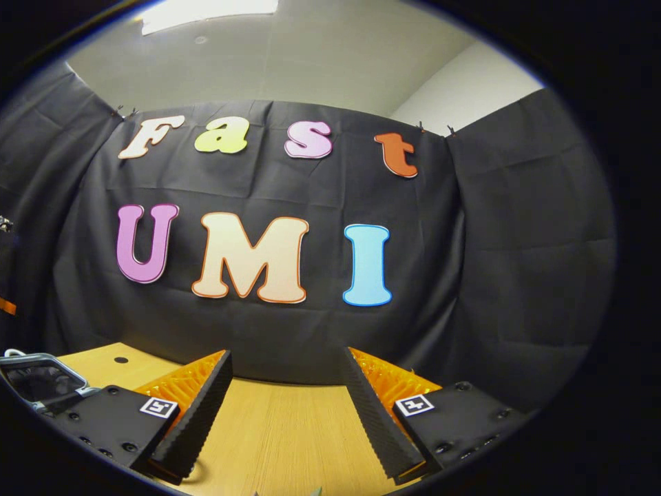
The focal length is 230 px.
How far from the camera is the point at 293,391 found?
1.869 ft

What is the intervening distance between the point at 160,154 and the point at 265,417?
1152 mm

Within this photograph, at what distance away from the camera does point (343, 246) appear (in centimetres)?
72.7

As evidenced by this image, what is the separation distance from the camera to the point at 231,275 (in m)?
0.612

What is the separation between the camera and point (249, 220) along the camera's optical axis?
670 mm

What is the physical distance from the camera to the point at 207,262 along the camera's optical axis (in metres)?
0.599

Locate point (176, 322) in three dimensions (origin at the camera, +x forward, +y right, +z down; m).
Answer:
(0.539, -0.486, 0.275)

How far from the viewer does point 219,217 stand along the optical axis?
64.3cm

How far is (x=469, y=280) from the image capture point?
0.760 m

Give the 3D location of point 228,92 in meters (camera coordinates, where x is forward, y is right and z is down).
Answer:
(1.665, -1.017, -2.026)

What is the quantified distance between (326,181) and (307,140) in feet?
0.780

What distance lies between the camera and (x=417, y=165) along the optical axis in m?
0.893

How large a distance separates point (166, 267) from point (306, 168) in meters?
0.639

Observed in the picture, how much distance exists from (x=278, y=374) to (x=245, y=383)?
0.405 ft

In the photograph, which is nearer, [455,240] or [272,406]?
[272,406]

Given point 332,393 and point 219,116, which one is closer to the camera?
point 332,393

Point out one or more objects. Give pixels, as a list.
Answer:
- table [281,427]

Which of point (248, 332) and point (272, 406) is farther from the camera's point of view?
point (248, 332)
